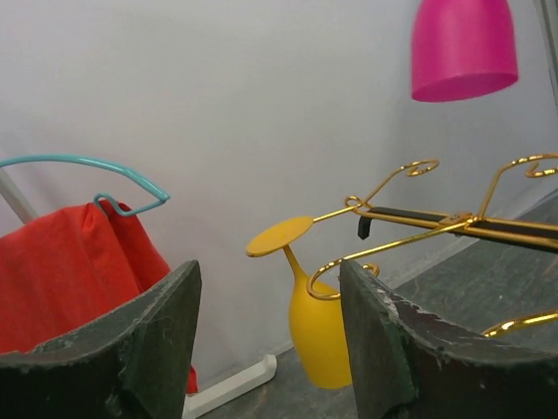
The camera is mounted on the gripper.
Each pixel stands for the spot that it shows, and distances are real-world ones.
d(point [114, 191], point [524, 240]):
54 centimeters.
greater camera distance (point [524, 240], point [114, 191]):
Point [114, 191].
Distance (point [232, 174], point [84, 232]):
29 centimeters.
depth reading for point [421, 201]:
73 centimeters.
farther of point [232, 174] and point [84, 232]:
Point [232, 174].
